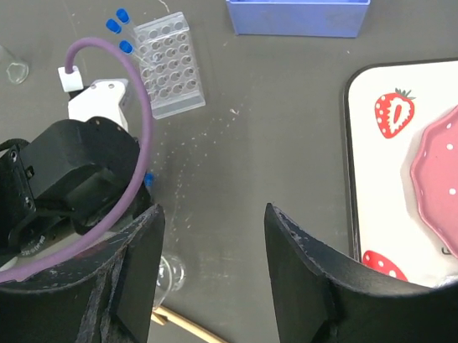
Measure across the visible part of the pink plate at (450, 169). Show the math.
Physical size ≈ 15.4 cm
Edges: (450, 112), (450, 251)
Size in pixels = 251 - 112 = 139 px
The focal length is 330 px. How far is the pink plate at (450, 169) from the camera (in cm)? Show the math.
Depth = focal length * physical size / size in pixels = 330 * 15.4 / 139 = 36.6 cm
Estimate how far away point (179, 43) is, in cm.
45.4
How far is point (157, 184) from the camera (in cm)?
44.6
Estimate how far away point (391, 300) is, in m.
0.043
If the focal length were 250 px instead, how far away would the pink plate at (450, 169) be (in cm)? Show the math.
Depth = focal length * physical size / size in pixels = 250 * 15.4 / 139 = 27.7 cm
